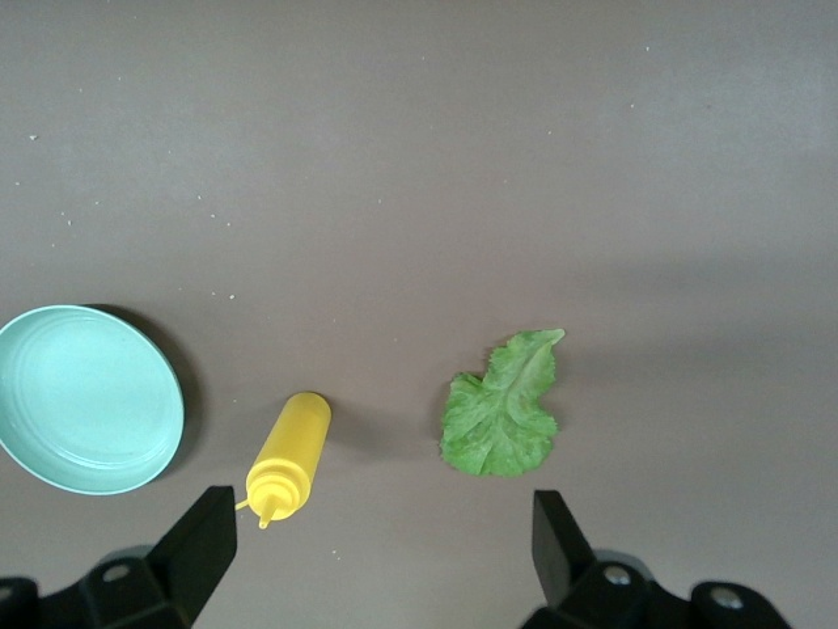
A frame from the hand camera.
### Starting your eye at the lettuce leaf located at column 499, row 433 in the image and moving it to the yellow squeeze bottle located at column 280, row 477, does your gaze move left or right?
left

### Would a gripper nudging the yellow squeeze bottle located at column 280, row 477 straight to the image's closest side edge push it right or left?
left

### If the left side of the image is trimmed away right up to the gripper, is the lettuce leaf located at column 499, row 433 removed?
no

